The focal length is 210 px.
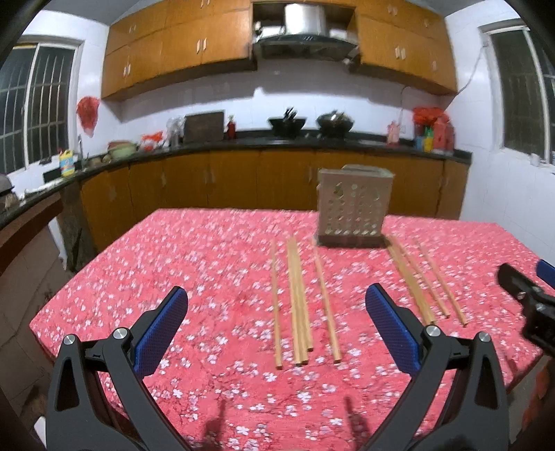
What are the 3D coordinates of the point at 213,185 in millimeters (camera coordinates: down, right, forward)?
(-297, -469, 1525)

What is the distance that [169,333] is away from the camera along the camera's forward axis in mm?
84

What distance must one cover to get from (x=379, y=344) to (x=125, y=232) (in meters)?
1.861

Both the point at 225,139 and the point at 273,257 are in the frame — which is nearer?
the point at 273,257

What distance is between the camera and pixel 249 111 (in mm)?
1807

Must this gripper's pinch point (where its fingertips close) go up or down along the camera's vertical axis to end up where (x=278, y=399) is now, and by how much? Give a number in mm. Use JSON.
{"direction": "down", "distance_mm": 122}

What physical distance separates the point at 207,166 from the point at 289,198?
0.648m

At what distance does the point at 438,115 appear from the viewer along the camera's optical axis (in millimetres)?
1469

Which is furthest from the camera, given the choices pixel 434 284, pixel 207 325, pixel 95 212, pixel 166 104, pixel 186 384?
pixel 166 104

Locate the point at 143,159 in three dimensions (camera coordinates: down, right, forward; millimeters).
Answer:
(-540, -1088, 1440)

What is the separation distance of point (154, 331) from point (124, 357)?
21 mm

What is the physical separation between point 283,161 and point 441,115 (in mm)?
1726

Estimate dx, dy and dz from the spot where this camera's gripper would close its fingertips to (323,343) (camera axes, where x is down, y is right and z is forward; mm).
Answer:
(95, 52, 76)

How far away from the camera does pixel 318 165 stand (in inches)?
57.12

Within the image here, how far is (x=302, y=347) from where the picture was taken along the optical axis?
20.0 centimetres

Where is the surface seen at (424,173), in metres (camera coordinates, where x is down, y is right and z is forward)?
(-0.427, 1.218, 1.423)

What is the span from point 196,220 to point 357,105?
6.395ft

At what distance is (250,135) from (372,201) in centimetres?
178.2

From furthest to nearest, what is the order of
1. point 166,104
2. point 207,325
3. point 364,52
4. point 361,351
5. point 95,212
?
point 166,104 > point 364,52 > point 95,212 > point 207,325 > point 361,351

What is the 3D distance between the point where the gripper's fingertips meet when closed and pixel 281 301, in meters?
0.153

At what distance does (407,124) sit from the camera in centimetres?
176.1

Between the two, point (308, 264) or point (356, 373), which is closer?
point (356, 373)

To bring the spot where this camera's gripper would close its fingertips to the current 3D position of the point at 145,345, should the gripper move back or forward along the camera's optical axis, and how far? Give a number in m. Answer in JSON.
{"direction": "back", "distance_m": 0.068}

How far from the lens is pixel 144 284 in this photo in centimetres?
28.2

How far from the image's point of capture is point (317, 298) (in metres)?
0.273

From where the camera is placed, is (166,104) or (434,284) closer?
(434,284)

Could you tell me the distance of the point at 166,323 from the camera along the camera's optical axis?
3.25 inches
